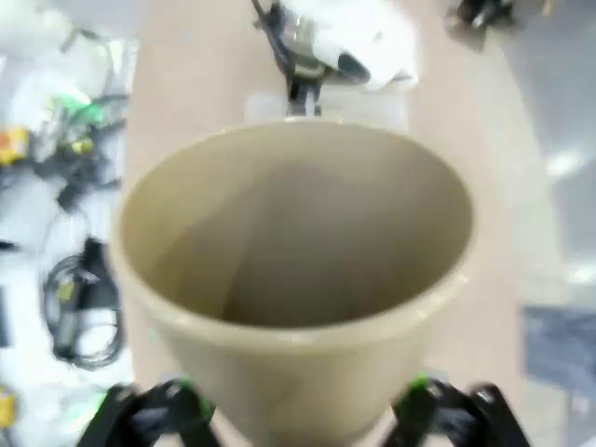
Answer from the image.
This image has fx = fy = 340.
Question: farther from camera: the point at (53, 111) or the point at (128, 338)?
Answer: the point at (53, 111)

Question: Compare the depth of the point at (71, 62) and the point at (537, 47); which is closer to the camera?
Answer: the point at (71, 62)

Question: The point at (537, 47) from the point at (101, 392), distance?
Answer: approximately 2655 millimetres

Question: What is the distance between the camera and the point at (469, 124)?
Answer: approximately 496 millimetres

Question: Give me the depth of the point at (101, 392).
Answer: approximately 542 millimetres

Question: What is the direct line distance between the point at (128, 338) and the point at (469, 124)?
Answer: approximately 631 millimetres

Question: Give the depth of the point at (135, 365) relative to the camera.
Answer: approximately 424 millimetres

